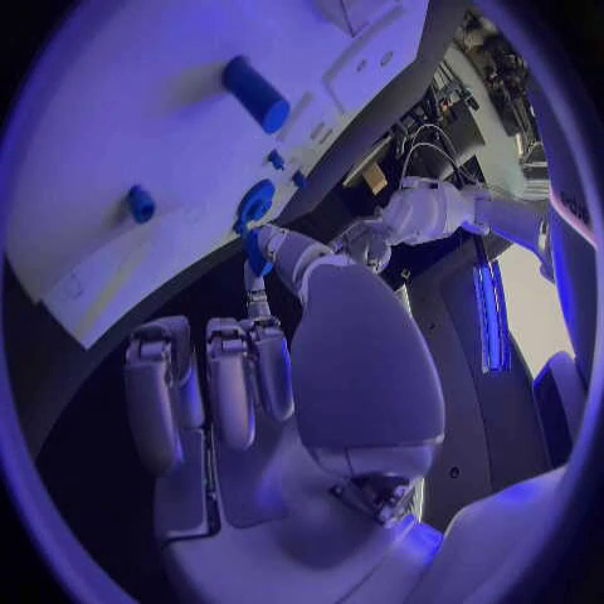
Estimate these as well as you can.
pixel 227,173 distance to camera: 13.7cm
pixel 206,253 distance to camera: 23.5cm
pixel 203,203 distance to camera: 14.2cm
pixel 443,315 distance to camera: 152.8cm
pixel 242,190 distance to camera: 18.5cm
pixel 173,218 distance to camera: 12.0cm
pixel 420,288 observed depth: 211.2cm
